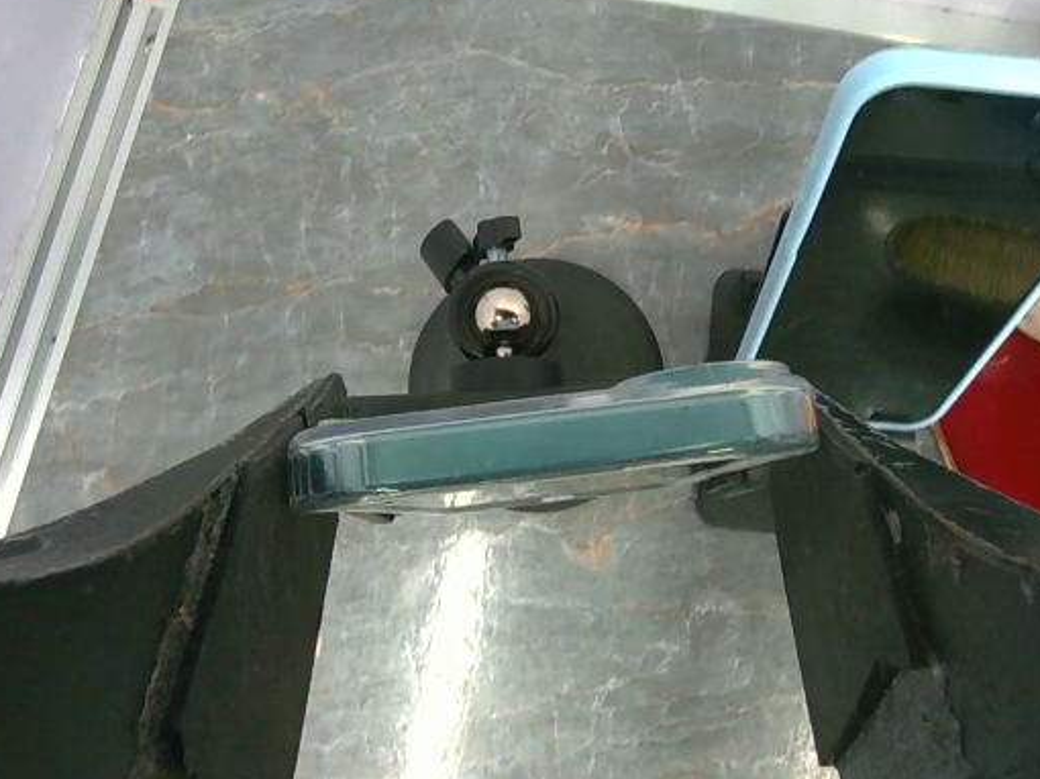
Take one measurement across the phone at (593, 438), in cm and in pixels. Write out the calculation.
Real span ≈ 7.3 cm
Edge pixels: (291, 483), (814, 406)
Apparent span = √((814 - 291)² + (483 - 406)²) = 529 px
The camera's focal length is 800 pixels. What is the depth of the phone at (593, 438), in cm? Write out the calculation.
Depth = focal length · real span / apparent span = 800 · 7.3 / 529 = 11.0 cm
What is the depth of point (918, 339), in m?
0.248
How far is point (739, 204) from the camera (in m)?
0.377
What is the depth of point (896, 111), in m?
0.181
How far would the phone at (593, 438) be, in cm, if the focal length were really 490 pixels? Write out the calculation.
Depth = focal length · real span / apparent span = 490 · 7.3 / 529 = 6.8 cm
